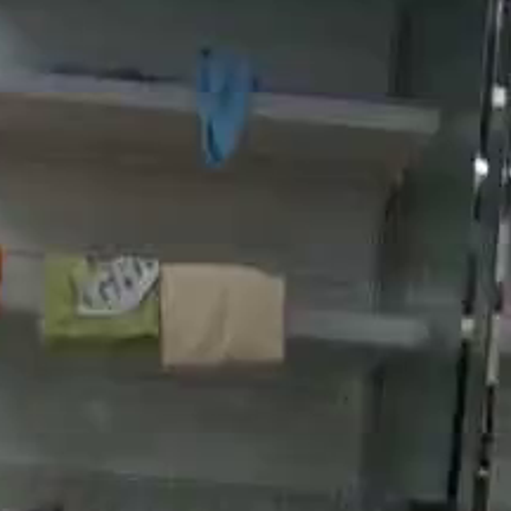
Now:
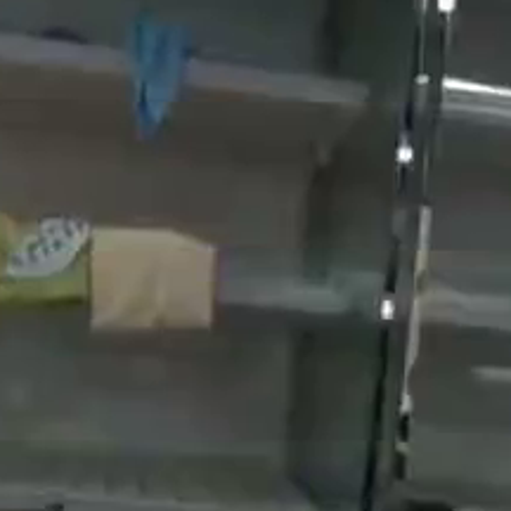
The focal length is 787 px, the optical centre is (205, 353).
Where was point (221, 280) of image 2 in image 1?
[291, 313]
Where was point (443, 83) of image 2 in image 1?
out of view
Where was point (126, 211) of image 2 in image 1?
[198, 244]
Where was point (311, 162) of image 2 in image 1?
[385, 188]
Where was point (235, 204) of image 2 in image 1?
[308, 234]
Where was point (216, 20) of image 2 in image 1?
[286, 50]
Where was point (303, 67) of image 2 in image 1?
[376, 93]
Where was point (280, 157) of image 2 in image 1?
[353, 185]
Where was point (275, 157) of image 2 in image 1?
[348, 185]
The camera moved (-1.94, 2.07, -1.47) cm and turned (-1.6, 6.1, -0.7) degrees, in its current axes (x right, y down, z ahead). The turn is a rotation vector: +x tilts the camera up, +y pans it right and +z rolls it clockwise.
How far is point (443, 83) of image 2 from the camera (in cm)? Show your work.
Same point in image 1: out of view, so can't triangulate
Depth by eye: about 114.2 cm
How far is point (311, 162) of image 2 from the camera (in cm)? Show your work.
Same point in image 1: (385, 188)
Lens distortion: small
Corrected for the turn = (385, 188) rotated by (1.6, -6.1, 0.7) degrees = (302, 170)
Shift in x = 302 - 311 = -9 px, too small to triangulate
Depth by eye: about 159.7 cm
